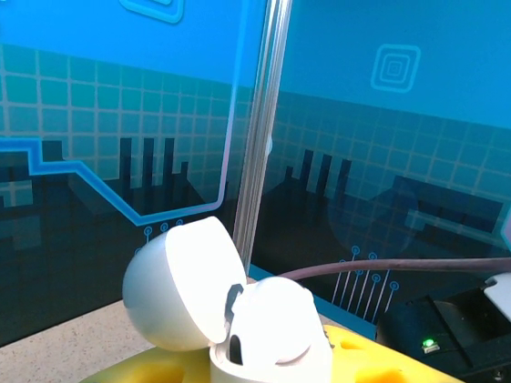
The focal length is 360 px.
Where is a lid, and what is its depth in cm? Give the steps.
Position in the image: (178, 279)
Opposite edges: (166, 233), (204, 346)
Apparent span = sqrt((204 - 166)^2 + (346 - 233)^2) = 119 px
Real span: about 1.9 cm
Depth = focal length * real span / apparent span = 360 * 1.9 / 119 = 5.7 cm
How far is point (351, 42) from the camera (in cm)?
64.8
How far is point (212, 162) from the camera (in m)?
0.729
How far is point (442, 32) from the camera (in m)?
0.560
